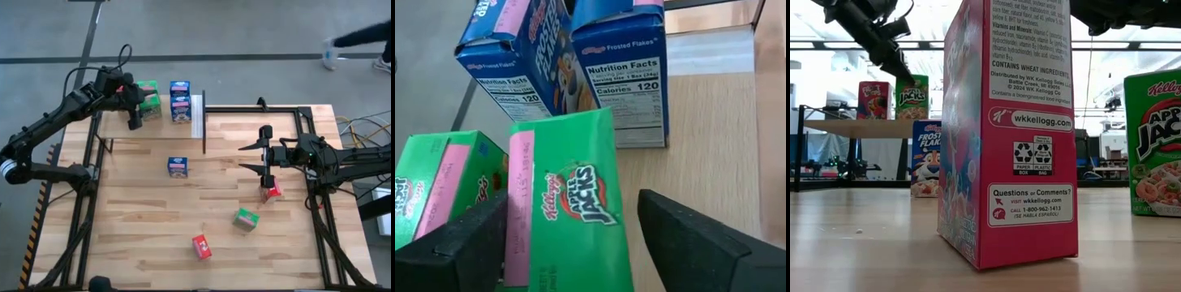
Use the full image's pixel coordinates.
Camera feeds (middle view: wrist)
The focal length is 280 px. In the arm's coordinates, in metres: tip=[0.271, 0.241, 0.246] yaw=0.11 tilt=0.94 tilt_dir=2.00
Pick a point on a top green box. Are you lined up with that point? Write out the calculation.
Top green box: pixel (572, 208)
Where the gripper would land if it went straight down: (575, 200)
Error right in the picture: about 0.004 m
Error up in the picture: about -0.009 m
Picture right, in the arm's axes = (cos(yaw), sin(yaw)) = (cos(0.11), sin(0.11)) = (0.994, 0.110)
Picture up, in the arm's axes = (-sin(yaw), cos(yaw)) = (-0.110, 0.994)
Move = error right * picture right + error up * picture up = 0.004 * (0.994, 0.110) + (-0.009) * (-0.110, 0.994) = (0.005, -0.009) m
Target = tip + move = (0.271, 0.241) + (0.005, -0.009) = (0.276, 0.232) m
Distance to move = sqrt(0.005^2 + (-0.009)^2) = 0.010 m
Lined up (within 0.02 m)? 0.010 < 0.02, so yes
